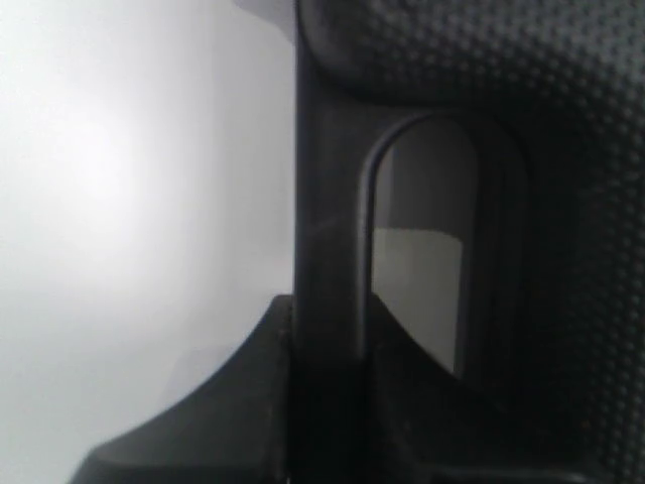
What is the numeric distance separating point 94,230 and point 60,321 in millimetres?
25

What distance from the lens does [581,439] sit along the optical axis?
0.254ft

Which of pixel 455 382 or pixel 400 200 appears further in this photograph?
pixel 400 200

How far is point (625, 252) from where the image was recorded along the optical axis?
0.226ft

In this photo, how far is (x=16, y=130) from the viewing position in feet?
0.381

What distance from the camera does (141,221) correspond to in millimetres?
120

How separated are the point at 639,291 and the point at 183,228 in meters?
0.093

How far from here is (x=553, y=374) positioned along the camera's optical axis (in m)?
0.079

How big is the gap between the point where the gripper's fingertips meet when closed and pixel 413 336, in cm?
2.3

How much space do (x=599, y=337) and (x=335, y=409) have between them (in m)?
0.045

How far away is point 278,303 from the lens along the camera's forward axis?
111 millimetres

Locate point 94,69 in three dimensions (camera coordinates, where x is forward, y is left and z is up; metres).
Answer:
(0.114, 0.051, 0.034)

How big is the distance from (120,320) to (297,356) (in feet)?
0.194

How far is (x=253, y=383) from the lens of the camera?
0.077m

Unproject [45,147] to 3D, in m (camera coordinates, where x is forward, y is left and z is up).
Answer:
(0.117, 0.064, 0.017)

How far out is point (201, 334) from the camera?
0.126 metres

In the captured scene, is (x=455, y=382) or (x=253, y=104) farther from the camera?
(x=253, y=104)

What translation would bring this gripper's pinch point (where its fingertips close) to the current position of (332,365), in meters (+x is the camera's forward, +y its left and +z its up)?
(-0.032, 0.000, 0.006)

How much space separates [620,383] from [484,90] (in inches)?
1.83

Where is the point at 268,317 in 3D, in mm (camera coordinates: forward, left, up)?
(103, 11, -20)

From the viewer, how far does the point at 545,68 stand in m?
0.065

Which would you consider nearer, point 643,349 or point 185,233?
point 643,349

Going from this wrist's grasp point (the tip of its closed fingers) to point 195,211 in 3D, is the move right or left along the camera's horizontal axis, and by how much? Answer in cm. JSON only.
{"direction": "left", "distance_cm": 3.2}

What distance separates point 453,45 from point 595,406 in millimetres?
57

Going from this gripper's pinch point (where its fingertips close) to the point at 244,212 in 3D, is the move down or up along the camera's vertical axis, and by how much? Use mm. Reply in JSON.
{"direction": "up", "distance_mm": 34}
